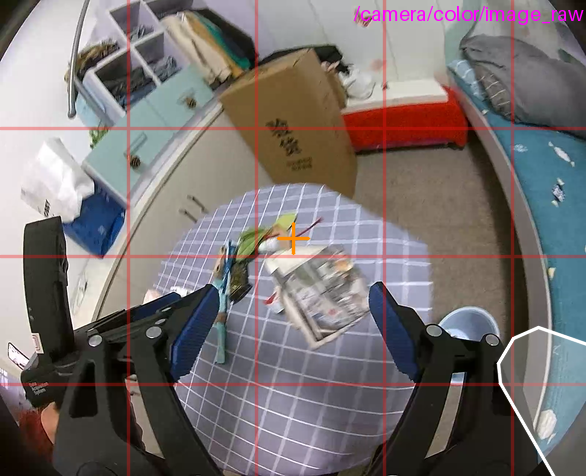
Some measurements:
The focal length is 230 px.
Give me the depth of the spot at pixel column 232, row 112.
0.983 m
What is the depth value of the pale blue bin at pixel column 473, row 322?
0.538 m
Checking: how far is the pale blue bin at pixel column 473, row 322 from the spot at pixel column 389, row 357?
0.616 m
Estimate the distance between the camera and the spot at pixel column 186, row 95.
0.882 m
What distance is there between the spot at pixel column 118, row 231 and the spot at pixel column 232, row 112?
0.753 m
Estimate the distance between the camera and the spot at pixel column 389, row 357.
0.217 m
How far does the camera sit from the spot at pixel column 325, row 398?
0.216 m
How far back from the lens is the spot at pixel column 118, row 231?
0.681 m
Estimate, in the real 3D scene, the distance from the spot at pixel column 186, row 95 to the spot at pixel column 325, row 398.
1.218 m
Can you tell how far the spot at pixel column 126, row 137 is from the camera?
0.657 m
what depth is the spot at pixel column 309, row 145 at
1.074 m
